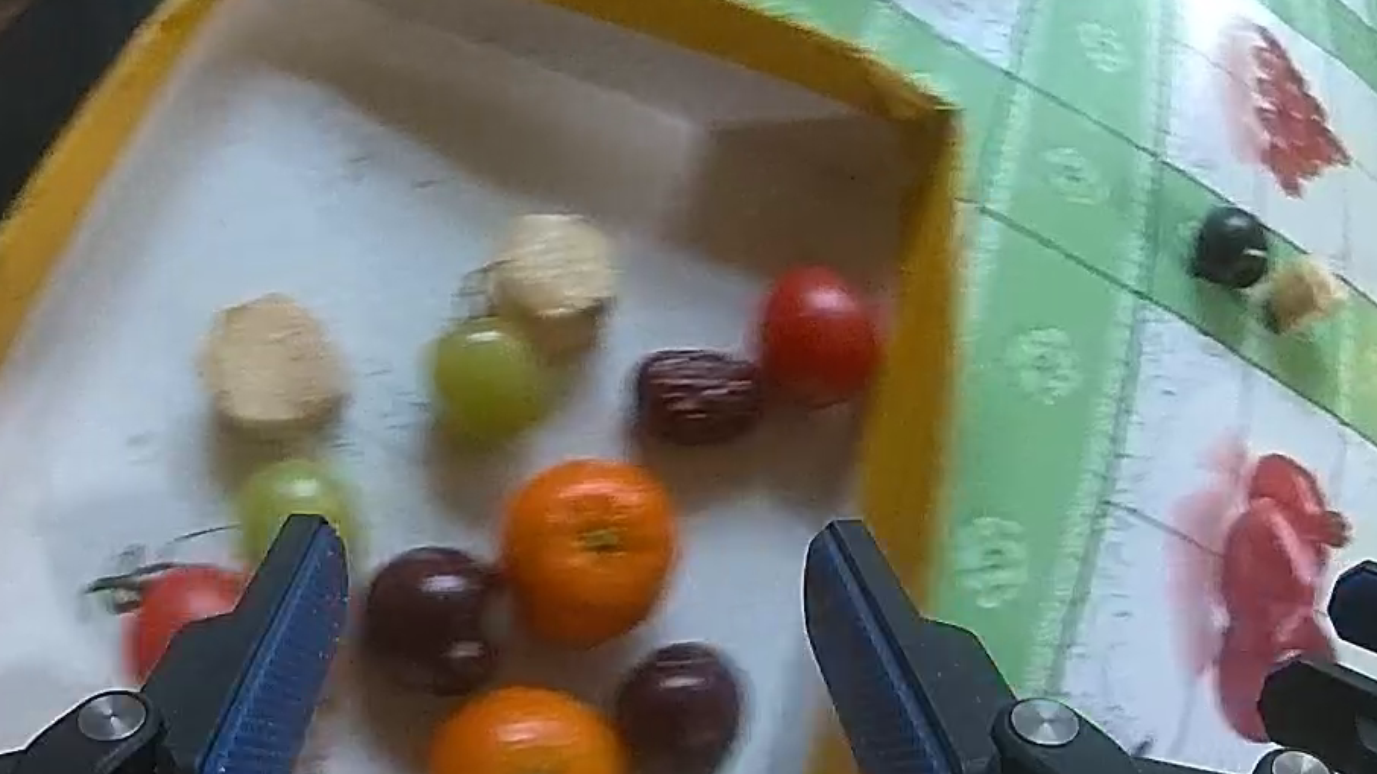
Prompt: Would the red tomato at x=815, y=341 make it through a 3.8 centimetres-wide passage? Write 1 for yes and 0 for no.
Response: 1

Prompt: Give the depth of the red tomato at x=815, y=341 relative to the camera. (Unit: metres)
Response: 0.199 metres

